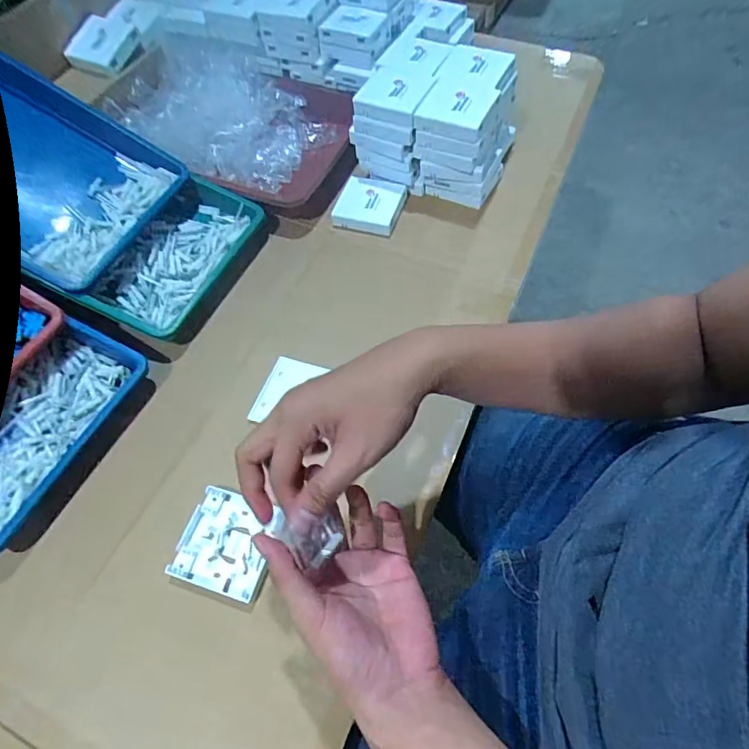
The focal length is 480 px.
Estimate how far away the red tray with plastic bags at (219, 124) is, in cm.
70.9
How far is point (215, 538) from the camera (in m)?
0.45
